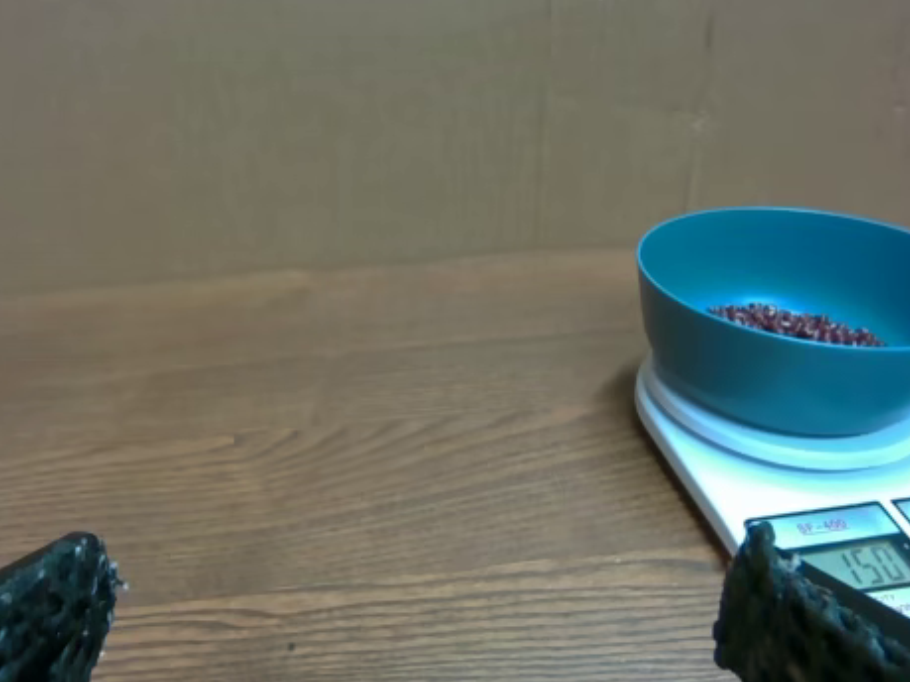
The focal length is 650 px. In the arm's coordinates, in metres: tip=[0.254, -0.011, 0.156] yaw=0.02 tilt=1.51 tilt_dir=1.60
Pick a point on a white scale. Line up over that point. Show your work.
White scale: at (897, 506)
Going straight down, the gripper lands: below the image
Gap right in the image ≈ 0.210 m
Gap up in the image ≈ 0.152 m
Image right, in the arm's axes = (cos(yaw), sin(yaw)) = (cos(0.02), sin(0.02)) = (1.000, 0.020)
Image up, in the arm's axes = (-sin(yaw), cos(yaw)) = (-0.020, 1.000)
Move = gap right · image right + gap up · image up = 0.210 · (1.000, 0.020) + 0.152 · (-0.020, 1.000) = (0.207, 0.156) m
Goal = tip + move = (0.254, -0.011) + (0.207, 0.156) = (0.461, 0.145) m
Length of the move = √(0.207² + 0.156²) = 0.259 m
Lined up to begin with (within 0.02 m)? 0.259 ≥ 0.02, so no
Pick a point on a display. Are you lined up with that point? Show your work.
Display: at (867, 566)
Going straight down, the gripper lands: below the image
Gap right in the image ≈ 0.181 m
Gap up in the image ≈ 0.122 m
Image right, in the arm's axes = (cos(yaw), sin(yaw)) = (cos(0.02), sin(0.02)) = (1.000, 0.020)
Image up, in the arm's axes = (-sin(yaw), cos(yaw)) = (-0.020, 1.000)
Move = gap right · image right + gap up · image up = 0.181 · (1.000, 0.020) + 0.122 · (-0.020, 1.000) = (0.179, 0.126) m
Goal = tip + move = (0.254, -0.011) + (0.179, 0.126) = (0.433, 0.115) m
Length of the move = √(0.179² + 0.126²) = 0.219 m
Lined up (within 0.02 m)? 0.219 ≥ 0.02, so no
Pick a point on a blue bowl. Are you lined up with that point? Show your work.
Blue bowl: at (845, 268)
Going straight down, the gripper lands: below the image
Gap right in the image ≈ 0.247 m
Gap up in the image ≈ 0.291 m
Image right, in the arm's axes = (cos(yaw), sin(yaw)) = (cos(0.02), sin(0.02)) = (1.000, 0.020)
Image up, in the arm's axes = (-sin(yaw), cos(yaw)) = (-0.020, 1.000)
Move = gap right · image right + gap up · image up = 0.247 · (1.000, 0.020) + 0.291 · (-0.020, 1.000) = (0.241, 0.296) m
Goal = tip + move = (0.254, -0.011) + (0.241, 0.296) = (0.495, 0.285) m
Length of the move = √(0.241² + 0.296²) = 0.382 m
Lined up (within 0.02 m)? 0.382 ≥ 0.02, so no
